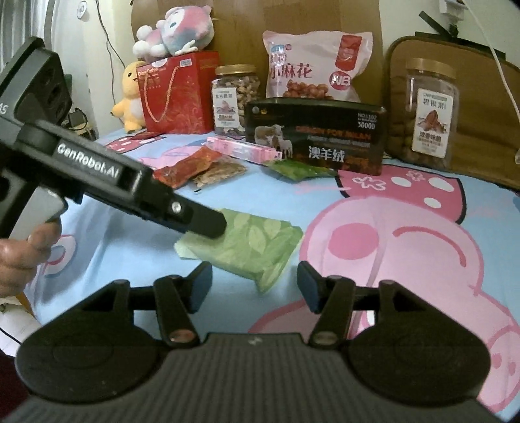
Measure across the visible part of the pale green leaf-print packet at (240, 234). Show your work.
Physical span ≈ 4.3 cm
Endpoints: (225, 270), (250, 214)
Span in pixels = √((250 - 225)² + (270 - 214)²) = 61 px
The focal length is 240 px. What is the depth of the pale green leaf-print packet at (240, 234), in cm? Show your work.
Depth = focal length · physical span / span in pixels = 240 · 4.3 / 61 = 16.9 cm
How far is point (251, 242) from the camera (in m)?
0.158
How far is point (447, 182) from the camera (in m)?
0.258
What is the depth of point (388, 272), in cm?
15.4
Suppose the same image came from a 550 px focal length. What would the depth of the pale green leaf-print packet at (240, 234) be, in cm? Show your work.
Depth = focal length · physical span / span in pixels = 550 · 4.3 / 61 = 38.8 cm
